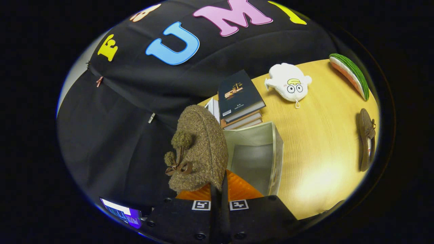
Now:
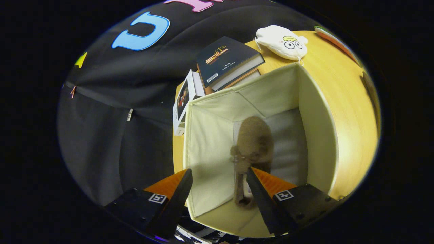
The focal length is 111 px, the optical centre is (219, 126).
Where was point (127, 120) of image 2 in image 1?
[148, 121]
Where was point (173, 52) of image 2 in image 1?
[200, 74]
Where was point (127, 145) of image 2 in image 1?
[143, 143]
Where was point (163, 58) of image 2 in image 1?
[191, 78]
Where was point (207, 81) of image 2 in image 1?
[223, 114]
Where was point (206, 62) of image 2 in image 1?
[225, 96]
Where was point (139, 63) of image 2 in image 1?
[169, 77]
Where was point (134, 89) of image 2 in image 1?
[160, 97]
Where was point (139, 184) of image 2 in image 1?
[144, 178]
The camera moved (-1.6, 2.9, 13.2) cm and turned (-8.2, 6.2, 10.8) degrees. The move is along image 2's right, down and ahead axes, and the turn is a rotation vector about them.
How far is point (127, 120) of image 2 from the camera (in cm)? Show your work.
Match in image 1: (148, 121)
Lens distortion: too large to triangulate
Estimated depth ≈ 69.6 cm
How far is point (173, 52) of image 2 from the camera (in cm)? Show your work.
Match in image 1: (200, 74)
Lens distortion: too large to triangulate
Estimated depth ≈ 45.1 cm
